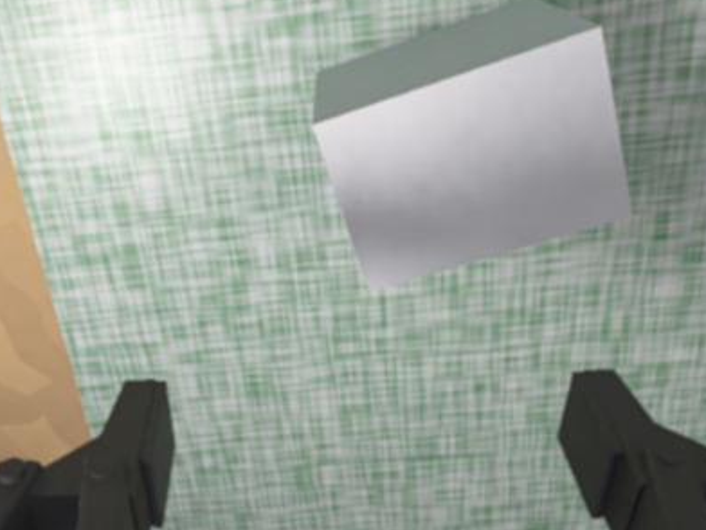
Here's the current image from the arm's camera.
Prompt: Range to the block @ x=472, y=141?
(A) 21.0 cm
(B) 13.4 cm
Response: A

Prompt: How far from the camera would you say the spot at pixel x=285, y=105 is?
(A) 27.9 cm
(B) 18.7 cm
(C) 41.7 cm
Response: A

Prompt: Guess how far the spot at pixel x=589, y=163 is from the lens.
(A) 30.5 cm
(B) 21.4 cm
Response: B

